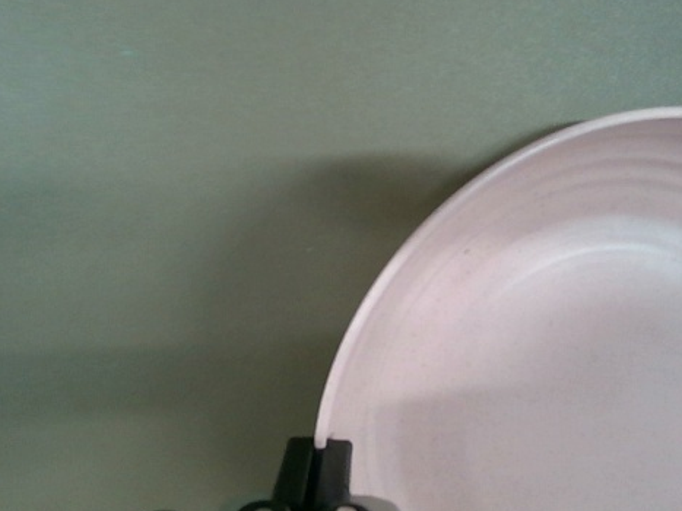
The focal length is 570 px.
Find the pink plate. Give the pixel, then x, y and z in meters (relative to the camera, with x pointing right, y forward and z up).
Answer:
[583, 377], at (0.084, 0.192, -0.042)

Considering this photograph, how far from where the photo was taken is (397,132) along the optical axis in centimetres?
26.6

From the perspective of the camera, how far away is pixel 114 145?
256 mm

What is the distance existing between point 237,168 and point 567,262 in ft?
0.497

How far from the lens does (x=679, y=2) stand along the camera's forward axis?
0.266m

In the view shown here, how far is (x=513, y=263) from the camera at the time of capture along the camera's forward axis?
0.181m

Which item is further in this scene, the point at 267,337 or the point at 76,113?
the point at 267,337

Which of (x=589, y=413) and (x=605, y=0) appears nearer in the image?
(x=589, y=413)

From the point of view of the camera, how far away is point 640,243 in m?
0.181

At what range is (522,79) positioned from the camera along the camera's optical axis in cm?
26.6

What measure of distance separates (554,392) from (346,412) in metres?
0.074

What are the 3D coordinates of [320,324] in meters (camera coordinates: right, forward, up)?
(-0.010, 0.282, -0.035)

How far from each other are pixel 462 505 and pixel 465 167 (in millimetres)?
153

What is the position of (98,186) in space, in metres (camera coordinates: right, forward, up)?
(-0.110, 0.259, 0.031)

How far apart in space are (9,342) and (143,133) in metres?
0.119

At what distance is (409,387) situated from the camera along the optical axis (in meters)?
0.183

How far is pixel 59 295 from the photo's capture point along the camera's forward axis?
26.7cm
